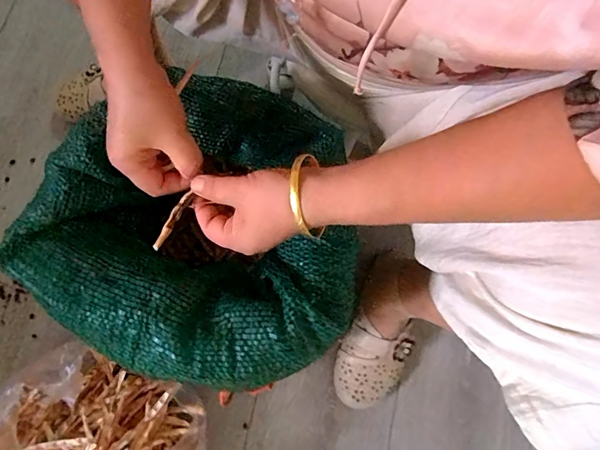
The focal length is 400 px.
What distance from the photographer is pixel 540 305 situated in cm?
27.3

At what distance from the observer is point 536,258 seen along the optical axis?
27.6 centimetres

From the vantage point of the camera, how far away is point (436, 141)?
28.1 cm

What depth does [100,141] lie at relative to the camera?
0.34 meters

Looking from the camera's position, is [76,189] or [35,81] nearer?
[76,189]

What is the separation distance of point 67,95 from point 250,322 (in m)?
0.53

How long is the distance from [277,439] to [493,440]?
1.005 ft

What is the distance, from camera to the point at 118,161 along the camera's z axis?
296 mm

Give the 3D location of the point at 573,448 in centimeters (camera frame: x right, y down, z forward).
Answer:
(16.9, 13.8, 28.6)

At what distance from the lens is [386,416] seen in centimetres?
62.1

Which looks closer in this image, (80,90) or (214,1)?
(214,1)

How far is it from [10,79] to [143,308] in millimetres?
596

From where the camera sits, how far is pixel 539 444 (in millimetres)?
295

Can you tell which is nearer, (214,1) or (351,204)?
(351,204)

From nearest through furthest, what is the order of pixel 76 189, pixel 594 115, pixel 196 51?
pixel 594 115 < pixel 76 189 < pixel 196 51

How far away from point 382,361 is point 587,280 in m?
0.37

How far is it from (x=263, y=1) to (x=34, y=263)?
0.33 metres

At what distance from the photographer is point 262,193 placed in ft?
0.95

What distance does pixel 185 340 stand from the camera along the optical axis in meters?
0.32

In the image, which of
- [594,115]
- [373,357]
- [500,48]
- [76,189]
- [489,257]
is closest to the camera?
[500,48]

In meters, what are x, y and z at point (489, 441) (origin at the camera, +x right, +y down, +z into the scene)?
(0.264, 0.304, 0.632)

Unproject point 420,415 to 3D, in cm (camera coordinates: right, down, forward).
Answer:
(16.9, 27.4, 63.1)

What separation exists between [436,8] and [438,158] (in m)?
0.10
